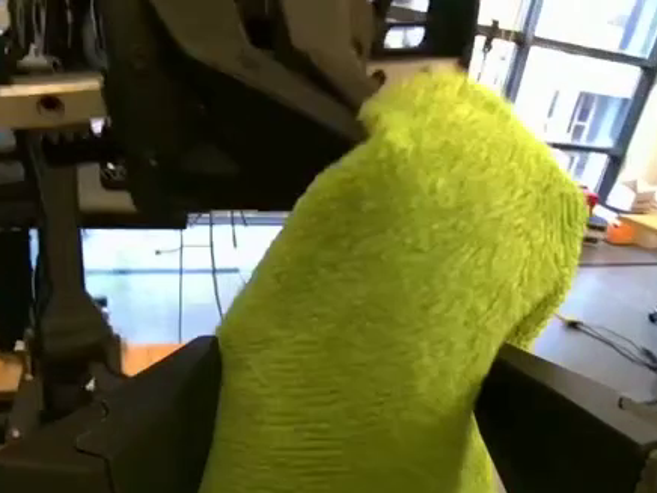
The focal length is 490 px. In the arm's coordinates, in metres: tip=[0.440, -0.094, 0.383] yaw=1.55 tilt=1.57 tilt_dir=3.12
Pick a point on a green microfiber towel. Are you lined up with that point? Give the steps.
Green microfiber towel: at (416, 270)
Spot straight below the gripper: (350, 354)
Gap right in the picture ≈ 0.005 m
Gap up in the picture ≈ -0.017 m (as if seen from straight overhead; perspective puts the point's pixel above the landing spot)
Picture right, in the arm's axes = (cos(yaw), sin(yaw)) = (cos(1.55), sin(1.55)) = (0.021, 1.000)
Picture up, in the arm's axes = (-sin(yaw), cos(yaw)) = (-1.000, 0.021)
Move = gap right · picture right + gap up · picture up = 0.005 · (0.021, 1.000) + (-0.017) · (-1.000, 0.021) = (0.017, 0.005) m
New position = tip + move = (0.440, -0.094) + (0.017, 0.005) = (0.457, -0.089) m
Length of the move = √(0.017² + 0.005²) = 0.018 m
Lined up (within 0.02 m)? 0.018 < 0.02, so yes
